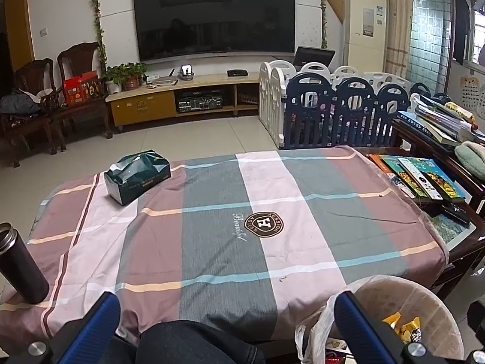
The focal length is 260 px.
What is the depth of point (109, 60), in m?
2.24
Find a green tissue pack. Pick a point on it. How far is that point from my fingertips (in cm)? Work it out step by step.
Where the fingertips would meet: at (225, 289), depth: about 13.1 cm
Green tissue pack: at (136, 173), depth: about 62.6 cm
Ahead = object depth - fingertip depth = 62.6 - 13.1 = 49.5 cm
Right of the fingertips: about -22.3 cm
Down from the fingertips: about -15.3 cm
Distance = sqrt(ahead^2 + right^2 + down^2) = sqrt(49.5^2 + (-22.3)^2 + (-15.3)^2) = 56.4 cm
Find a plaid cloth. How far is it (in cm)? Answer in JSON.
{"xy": [237, 223], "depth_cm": 55.8}
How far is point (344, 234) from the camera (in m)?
0.51
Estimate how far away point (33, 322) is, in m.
0.36
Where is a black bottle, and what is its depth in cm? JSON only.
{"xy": [13, 261], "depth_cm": 33.4}
